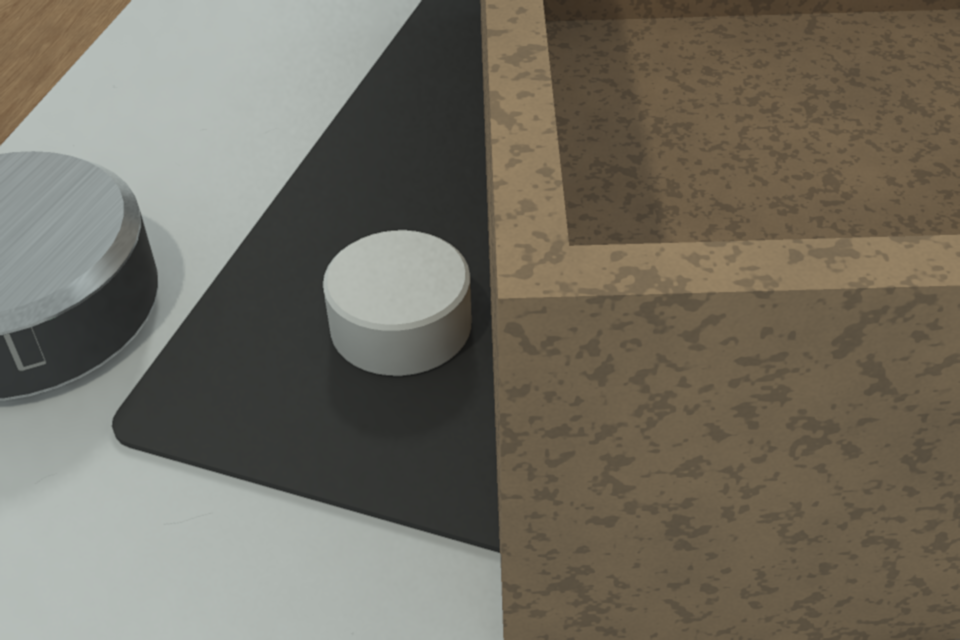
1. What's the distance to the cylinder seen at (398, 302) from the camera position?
Roughly 35.0 centimeters.
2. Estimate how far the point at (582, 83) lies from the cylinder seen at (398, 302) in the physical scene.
Roughly 15.4 centimeters.
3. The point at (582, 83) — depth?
Roughly 46.1 centimeters.
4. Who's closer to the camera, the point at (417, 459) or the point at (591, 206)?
The point at (417, 459).
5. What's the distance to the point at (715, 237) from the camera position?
Roughly 39.5 centimeters.
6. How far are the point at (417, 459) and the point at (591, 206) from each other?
Roughly 12.0 centimeters.
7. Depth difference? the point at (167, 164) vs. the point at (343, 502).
Roughly 11.4 centimeters.
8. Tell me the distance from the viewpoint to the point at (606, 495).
Roughly 24.9 centimeters.
